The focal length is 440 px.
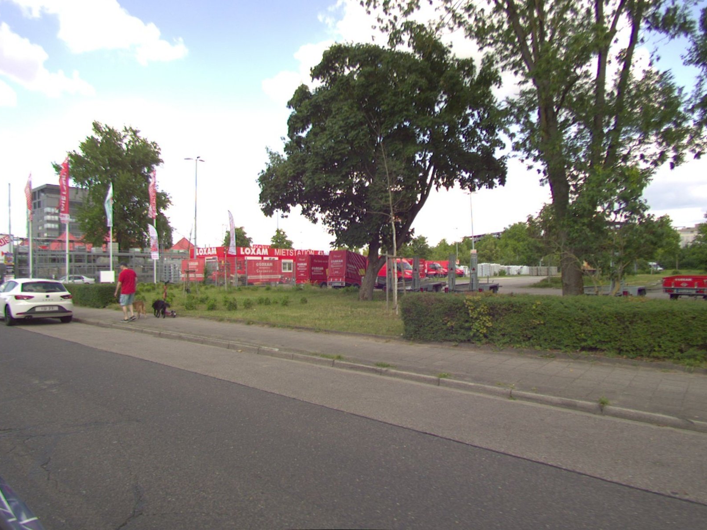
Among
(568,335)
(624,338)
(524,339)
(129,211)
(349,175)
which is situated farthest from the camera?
(129,211)

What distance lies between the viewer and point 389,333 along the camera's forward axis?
33.3 ft

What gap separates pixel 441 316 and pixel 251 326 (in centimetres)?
587

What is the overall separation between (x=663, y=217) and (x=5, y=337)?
1606cm

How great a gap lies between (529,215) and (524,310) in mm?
25750

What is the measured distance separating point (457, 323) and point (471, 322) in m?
0.28

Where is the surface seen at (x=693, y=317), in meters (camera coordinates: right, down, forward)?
(4.83, 0.73, 6.40)

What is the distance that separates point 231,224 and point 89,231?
38566 mm

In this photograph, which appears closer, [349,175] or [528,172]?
[349,175]

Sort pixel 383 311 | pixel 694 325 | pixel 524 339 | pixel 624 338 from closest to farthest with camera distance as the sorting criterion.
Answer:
pixel 694 325 < pixel 624 338 < pixel 524 339 < pixel 383 311

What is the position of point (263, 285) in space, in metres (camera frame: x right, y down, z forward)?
(-7.11, 1.63, 34.66)

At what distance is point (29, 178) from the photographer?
45.1 metres

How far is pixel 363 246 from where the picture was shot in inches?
743

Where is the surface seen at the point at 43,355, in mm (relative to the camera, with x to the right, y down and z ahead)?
(-5846, 1661, 8157)

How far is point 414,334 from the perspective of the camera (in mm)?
9042

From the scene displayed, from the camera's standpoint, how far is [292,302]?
800 inches

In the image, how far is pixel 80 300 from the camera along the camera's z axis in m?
20.1

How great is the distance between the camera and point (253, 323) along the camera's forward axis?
1233 centimetres

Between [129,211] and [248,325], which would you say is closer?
[248,325]

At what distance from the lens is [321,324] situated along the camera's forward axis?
38.9 ft

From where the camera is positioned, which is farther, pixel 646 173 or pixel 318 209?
pixel 318 209

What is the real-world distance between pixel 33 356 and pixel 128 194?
56045mm

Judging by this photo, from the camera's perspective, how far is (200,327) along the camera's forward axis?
1262 cm
